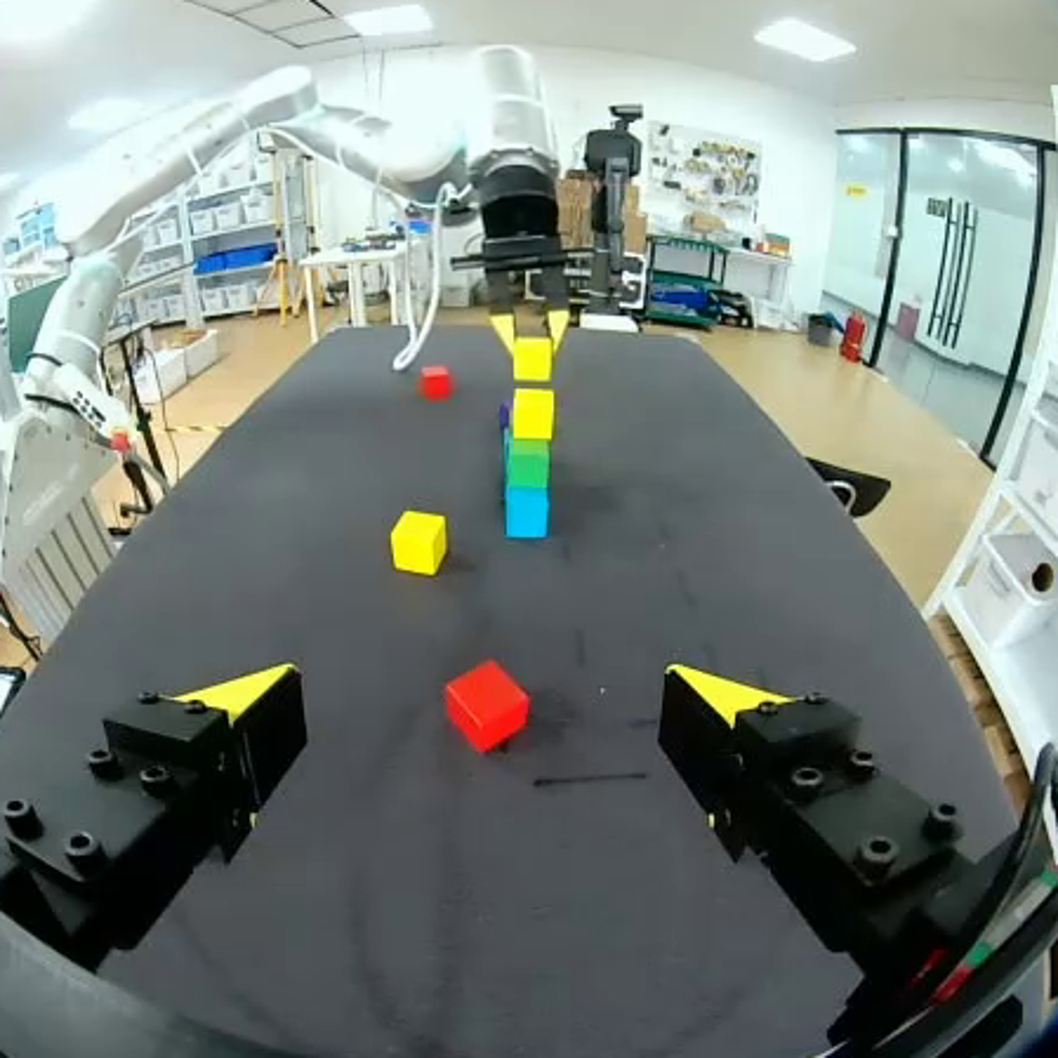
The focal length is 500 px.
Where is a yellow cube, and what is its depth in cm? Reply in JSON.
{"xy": [420, 538], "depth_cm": 33.2}
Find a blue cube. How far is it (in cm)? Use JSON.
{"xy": [524, 503], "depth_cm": 37.1}
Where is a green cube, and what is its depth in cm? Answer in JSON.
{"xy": [524, 455], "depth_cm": 36.9}
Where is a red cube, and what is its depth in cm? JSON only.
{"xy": [488, 703], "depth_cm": 22.7}
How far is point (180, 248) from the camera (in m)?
3.733
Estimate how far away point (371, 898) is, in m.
0.163
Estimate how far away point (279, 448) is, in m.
0.493
